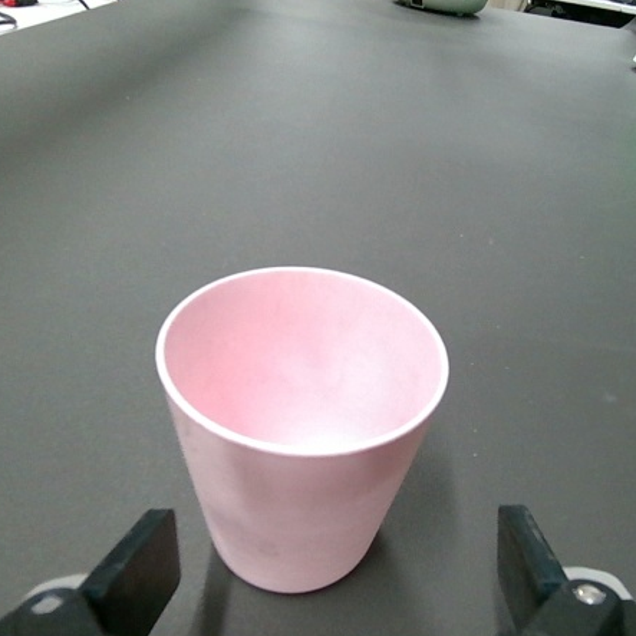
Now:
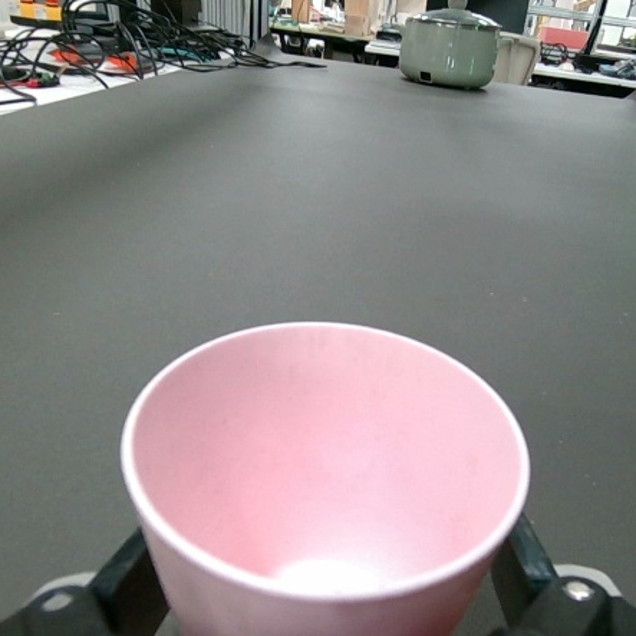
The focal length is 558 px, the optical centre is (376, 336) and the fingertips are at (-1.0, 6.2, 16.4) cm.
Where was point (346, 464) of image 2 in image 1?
[321, 379]
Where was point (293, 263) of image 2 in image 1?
[280, 203]
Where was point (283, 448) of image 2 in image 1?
[272, 366]
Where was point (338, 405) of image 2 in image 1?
[314, 333]
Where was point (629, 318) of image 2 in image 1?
[584, 259]
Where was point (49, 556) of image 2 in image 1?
[86, 448]
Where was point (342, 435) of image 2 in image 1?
[318, 357]
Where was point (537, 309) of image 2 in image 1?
[502, 250]
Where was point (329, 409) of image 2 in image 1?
[307, 336]
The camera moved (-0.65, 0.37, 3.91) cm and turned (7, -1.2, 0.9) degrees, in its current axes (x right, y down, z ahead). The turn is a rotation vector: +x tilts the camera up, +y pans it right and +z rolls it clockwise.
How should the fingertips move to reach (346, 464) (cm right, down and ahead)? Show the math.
In image 1: (321, 379)
Lens distortion: small
Corrected for the turn = (321, 379) rotated by (-7, 1.2, -0.9) degrees = (333, 449)
Parallax in y = 449 - 464 = -15 px
Pixels from centre = 449 - 336 = 113 px
Depth = (focal length * move down - pixels from centre * move ahead) / parallax = (558 * 0.37 - 113 * 3.91) / (-15) = (206.46 - 441.83) / (-15) = -235.37 / (-15) = 15.7 cm
Right of the camera = (x - centre x) * depth / focal length = (346 - 376) * 15.7 / 558 = -0.8 cm
Down from the camera = (y - centre y) * depth / focal length = (464 - 336) * 15.7 / 558 = 3.6 cm
From the fingertips = (right, down, depth) - fingertips = (-0.8, 3.6, 15.7) - (-1.0, 6.2, 16.4) = (0.2, -2.6, -0.7) cm
Would the fingertips close on that exact spot? no
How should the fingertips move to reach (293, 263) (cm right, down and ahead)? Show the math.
In image 1: (280, 203)
Lens distortion: small
Corrected for the turn = (280, 203) rotated by (-7, 1.2, -0.9) degrees = (292, 275)
Parallax in y = 275 - 263 = 12 px
Pixels from centre = 275 - 336 = -61 px
Depth = (focal length * move down - pixels from centre * move ahead) / parallax = (558 * 0.37 - (-61) * 3.91) / 12 = (206.46 - (-238.51)) / 12 = 444.97 / 12 = 37.1 cm
Right of the camera = (x - centre x) * depth / focal length = (293 - 376) * 37.1 / 558 = -5.5 cm
Down from the camera = (y - centre y) * depth / focal length = (263 - 336) * 37.1 / 558 = -4.9 cm
From the fingertips = (right, down, depth) - fingertips = (-5.5, -4.9, 37.1) - (-1.0, 6.2, 16.4) = (-4.5, -11.1, 20.7) cm
Would the fingertips close on that exact spot? no
